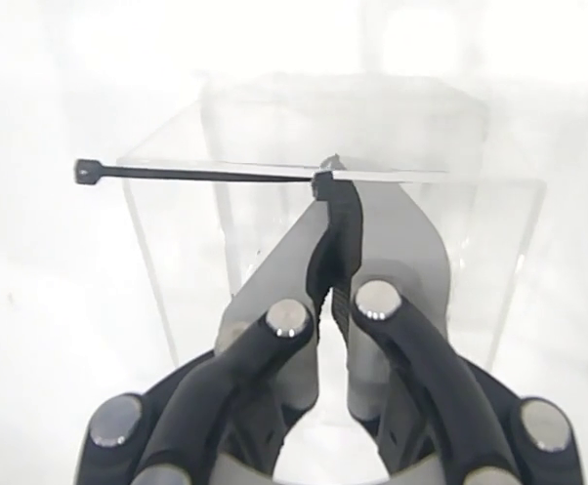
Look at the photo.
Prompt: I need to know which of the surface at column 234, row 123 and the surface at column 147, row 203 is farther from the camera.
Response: The surface at column 147, row 203.

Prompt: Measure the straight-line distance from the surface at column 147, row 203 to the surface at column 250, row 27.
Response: 0.073 metres.

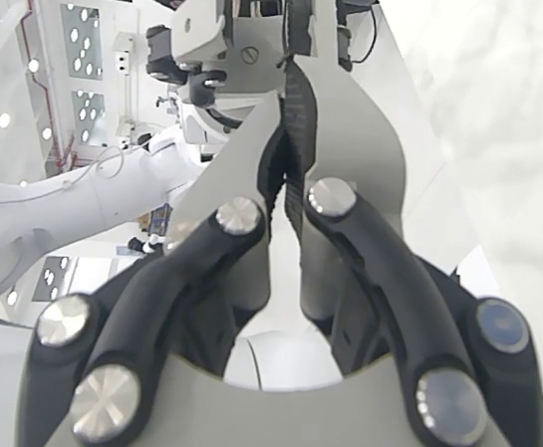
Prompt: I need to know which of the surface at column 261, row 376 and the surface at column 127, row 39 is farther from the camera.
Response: The surface at column 127, row 39.

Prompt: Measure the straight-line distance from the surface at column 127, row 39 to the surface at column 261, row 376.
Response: 5.563 metres.

